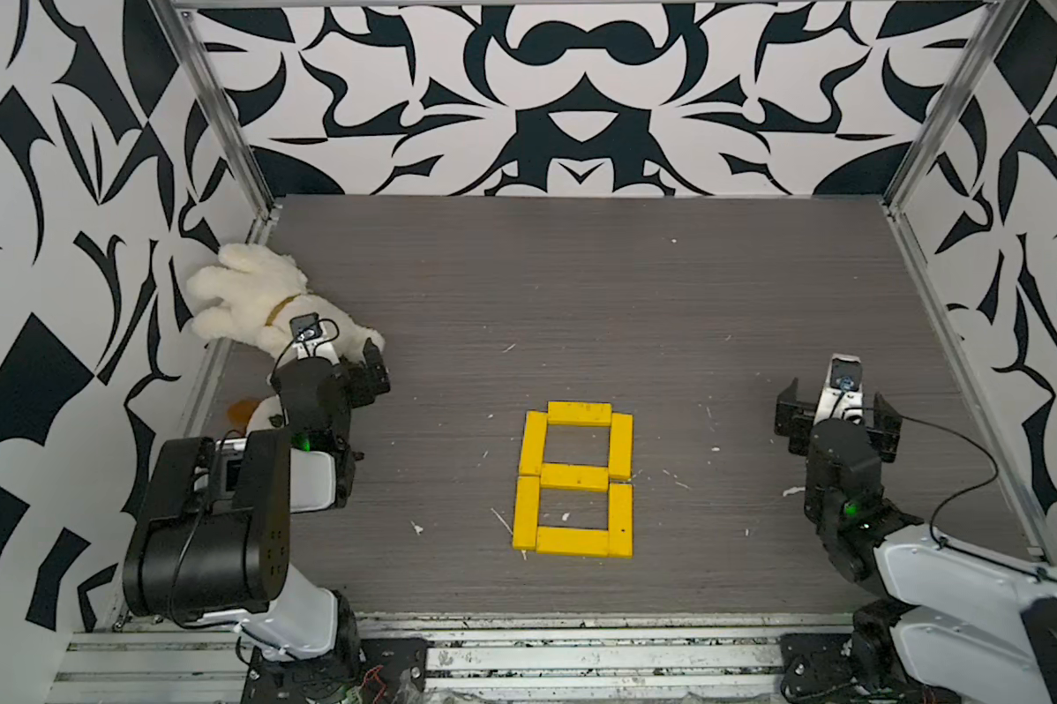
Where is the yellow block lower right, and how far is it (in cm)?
(620, 500), 87.7 cm
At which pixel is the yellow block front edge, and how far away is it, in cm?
(555, 542), 84.5 cm
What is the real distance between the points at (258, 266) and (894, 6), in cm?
102.1
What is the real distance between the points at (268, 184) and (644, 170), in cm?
69.6
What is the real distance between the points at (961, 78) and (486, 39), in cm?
74.7
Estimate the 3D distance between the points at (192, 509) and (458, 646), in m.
0.40
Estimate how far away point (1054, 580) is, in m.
0.49
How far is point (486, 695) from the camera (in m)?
0.75
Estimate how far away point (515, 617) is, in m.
0.81
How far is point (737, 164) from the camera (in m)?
1.22
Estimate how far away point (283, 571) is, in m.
0.50
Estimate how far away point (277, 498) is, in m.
0.50
